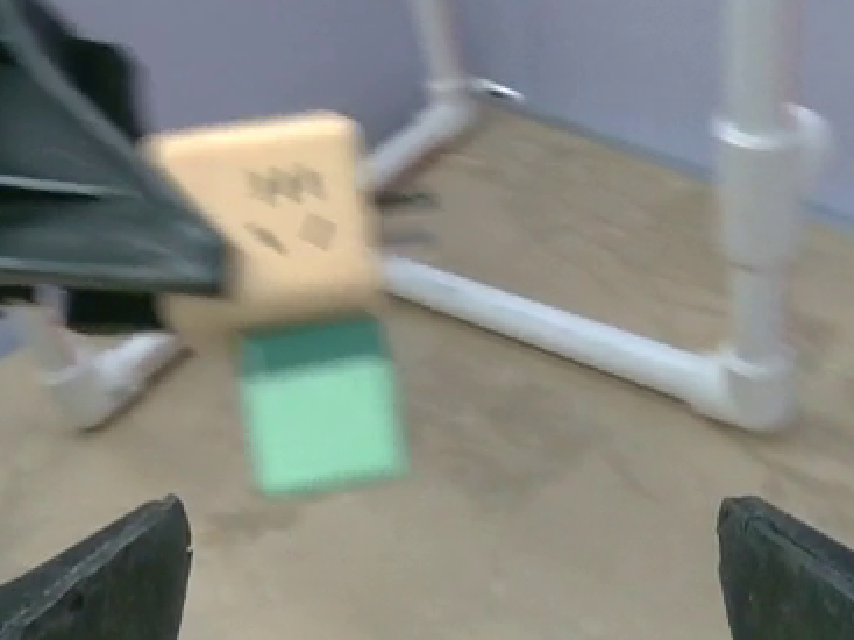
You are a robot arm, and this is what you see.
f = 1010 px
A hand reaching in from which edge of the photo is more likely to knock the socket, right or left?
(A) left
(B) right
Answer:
(A) left
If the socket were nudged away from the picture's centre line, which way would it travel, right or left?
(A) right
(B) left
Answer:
(B) left
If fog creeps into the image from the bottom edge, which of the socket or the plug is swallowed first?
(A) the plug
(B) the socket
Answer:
(A) the plug
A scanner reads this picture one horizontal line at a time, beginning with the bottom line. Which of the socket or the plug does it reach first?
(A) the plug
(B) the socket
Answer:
(A) the plug
